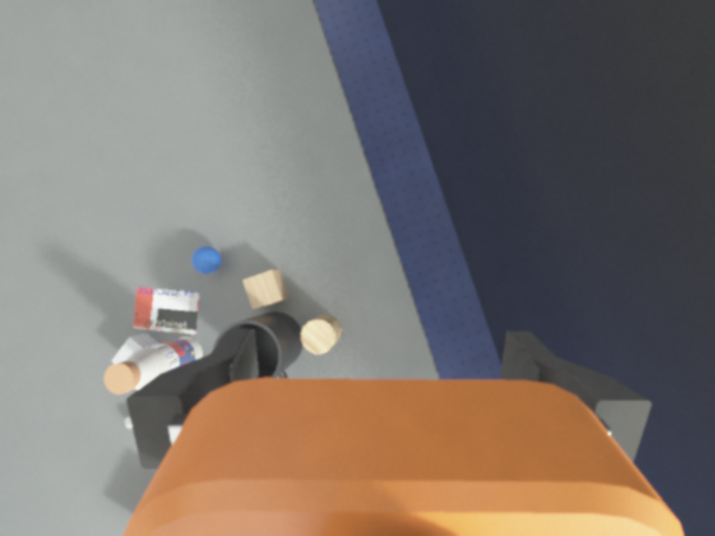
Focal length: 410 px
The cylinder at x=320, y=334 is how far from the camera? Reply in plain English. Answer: About 45.5 centimetres.
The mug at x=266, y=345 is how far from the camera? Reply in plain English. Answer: About 51.6 centimetres.
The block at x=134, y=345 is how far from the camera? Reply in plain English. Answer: About 50.0 centimetres.
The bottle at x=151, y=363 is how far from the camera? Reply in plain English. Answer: About 42.7 centimetres.
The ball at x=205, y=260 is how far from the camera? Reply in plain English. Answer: About 49.4 centimetres.
